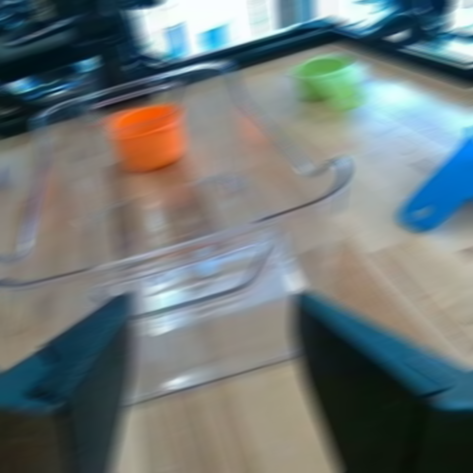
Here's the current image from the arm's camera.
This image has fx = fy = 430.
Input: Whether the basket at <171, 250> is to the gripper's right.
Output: no
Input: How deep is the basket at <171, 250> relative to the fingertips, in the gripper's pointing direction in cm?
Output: 8 centimeters
